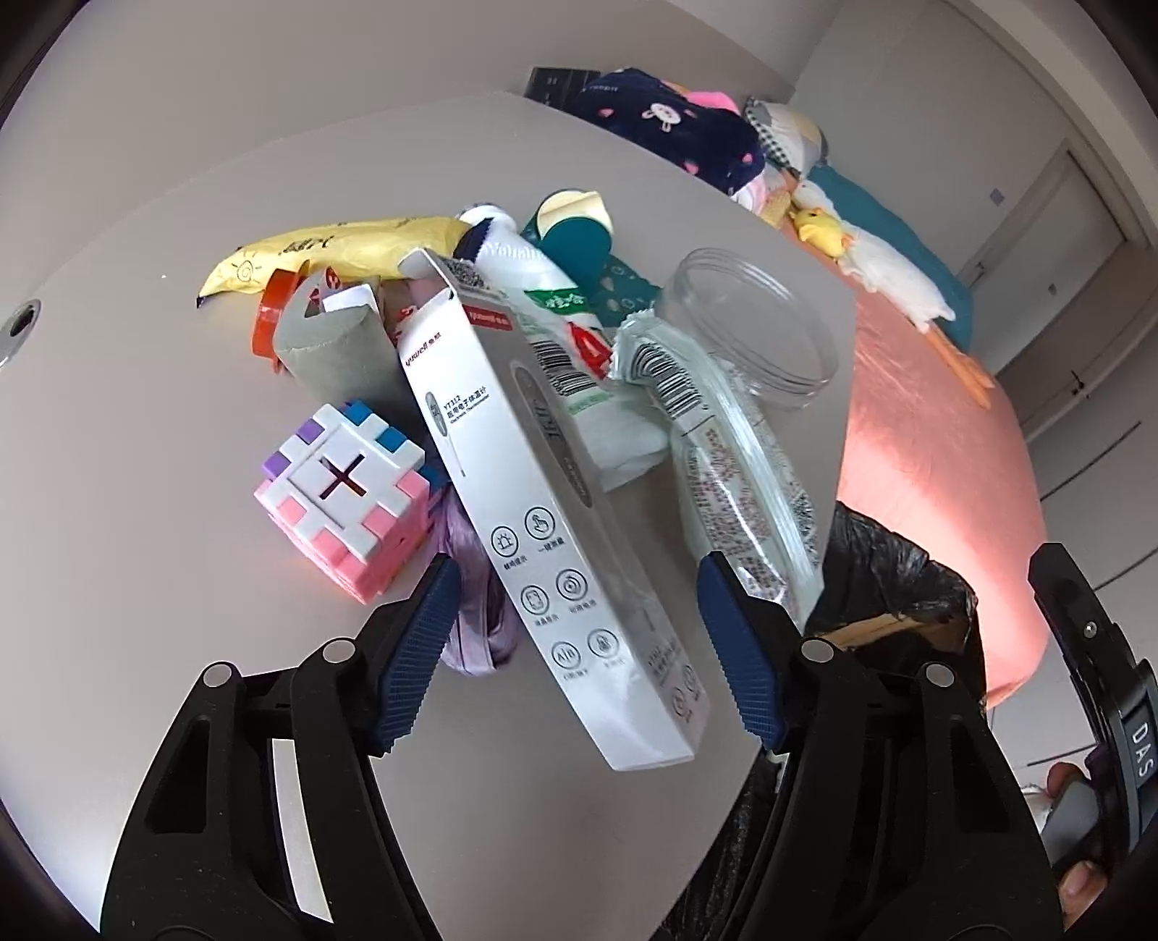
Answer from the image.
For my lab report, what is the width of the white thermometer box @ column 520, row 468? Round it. about 3 centimetres
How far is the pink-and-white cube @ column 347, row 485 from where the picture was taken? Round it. about 10 centimetres
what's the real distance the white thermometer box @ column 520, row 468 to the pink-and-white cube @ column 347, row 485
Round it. about 4 centimetres
